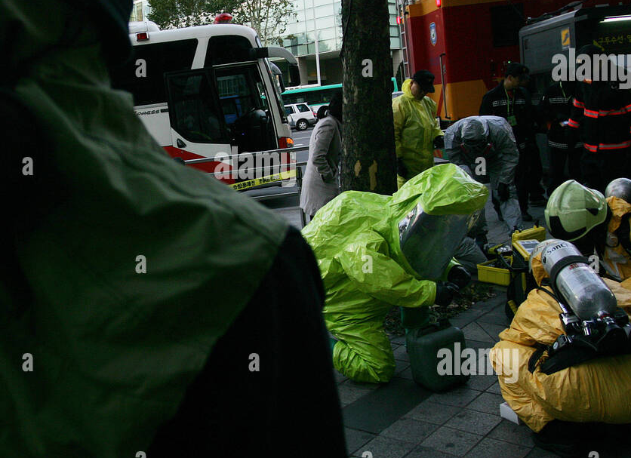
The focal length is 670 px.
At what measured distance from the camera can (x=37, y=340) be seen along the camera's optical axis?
0.73m

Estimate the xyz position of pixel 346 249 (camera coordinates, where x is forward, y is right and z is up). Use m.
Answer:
(4.16, 0.18, -0.12)

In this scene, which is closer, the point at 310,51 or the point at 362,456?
the point at 362,456

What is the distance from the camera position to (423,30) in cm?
1356

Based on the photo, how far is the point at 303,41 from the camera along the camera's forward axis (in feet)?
158

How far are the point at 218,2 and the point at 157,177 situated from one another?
34.9 meters

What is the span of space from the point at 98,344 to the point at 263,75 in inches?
479

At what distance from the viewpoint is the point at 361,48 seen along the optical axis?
5599mm

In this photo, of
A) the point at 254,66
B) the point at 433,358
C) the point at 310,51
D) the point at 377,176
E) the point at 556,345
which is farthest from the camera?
the point at 310,51

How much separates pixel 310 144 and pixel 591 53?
3587 mm

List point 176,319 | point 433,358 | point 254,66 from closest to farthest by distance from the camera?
point 176,319, point 433,358, point 254,66

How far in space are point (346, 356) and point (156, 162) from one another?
3740mm

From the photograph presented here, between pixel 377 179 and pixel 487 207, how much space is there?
526 centimetres

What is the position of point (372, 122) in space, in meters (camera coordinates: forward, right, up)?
(5.68, 0.48, 0.90)

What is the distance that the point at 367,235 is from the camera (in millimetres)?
4148

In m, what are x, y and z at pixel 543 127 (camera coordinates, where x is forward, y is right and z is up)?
(9.37, 3.08, 1.40)

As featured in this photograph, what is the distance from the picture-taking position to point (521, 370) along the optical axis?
3.55 m

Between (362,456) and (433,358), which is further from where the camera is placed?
(433,358)

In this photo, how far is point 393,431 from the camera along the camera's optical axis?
12.5 feet

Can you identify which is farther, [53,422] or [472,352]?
[472,352]

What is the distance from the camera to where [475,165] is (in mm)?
7639

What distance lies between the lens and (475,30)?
12.5m

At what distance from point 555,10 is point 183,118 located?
22.8 ft
